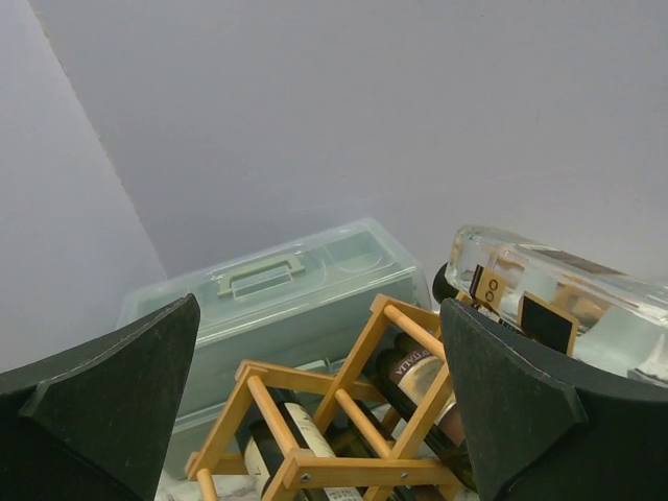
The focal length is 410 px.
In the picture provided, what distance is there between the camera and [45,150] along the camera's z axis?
52.7cm

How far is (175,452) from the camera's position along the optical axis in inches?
20.40

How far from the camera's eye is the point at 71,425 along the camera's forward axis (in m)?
0.079

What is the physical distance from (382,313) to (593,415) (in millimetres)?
364

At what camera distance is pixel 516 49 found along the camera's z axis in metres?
0.548

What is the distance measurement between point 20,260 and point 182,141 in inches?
11.01

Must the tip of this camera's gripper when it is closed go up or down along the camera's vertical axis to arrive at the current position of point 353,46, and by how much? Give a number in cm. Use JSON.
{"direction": "up", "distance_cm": 30.7}

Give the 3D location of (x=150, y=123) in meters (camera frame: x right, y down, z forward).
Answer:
(-0.288, -0.204, 0.628)

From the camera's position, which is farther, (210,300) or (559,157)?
(559,157)

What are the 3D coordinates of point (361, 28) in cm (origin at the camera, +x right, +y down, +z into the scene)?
(3.3, -30.7, 54.9)

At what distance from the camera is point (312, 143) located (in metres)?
0.630

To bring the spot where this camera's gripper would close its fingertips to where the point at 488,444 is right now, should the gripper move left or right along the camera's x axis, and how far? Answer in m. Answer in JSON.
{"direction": "right", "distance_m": 0.045}

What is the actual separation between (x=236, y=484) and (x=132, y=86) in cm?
58.3

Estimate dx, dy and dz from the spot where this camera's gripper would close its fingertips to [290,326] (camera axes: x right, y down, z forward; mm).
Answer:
(-51, 68, 355)

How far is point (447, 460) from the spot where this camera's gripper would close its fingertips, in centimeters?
27.2

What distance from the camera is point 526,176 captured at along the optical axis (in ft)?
2.075

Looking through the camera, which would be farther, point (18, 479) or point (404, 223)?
point (404, 223)

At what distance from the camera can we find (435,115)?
0.598 m

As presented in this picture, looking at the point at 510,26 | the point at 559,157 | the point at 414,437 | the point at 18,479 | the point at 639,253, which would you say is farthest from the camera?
the point at 639,253

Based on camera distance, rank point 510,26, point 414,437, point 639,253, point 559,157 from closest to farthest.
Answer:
point 414,437, point 510,26, point 559,157, point 639,253

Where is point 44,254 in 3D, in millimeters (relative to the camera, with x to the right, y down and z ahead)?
(-363, -2, 502)

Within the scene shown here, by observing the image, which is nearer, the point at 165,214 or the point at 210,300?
the point at 210,300

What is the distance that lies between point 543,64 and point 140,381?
2.072 feet

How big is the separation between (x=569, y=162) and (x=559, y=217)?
0.092 metres

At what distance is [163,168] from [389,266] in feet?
1.336

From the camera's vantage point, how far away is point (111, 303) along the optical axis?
601 mm

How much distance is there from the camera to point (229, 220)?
0.703 meters
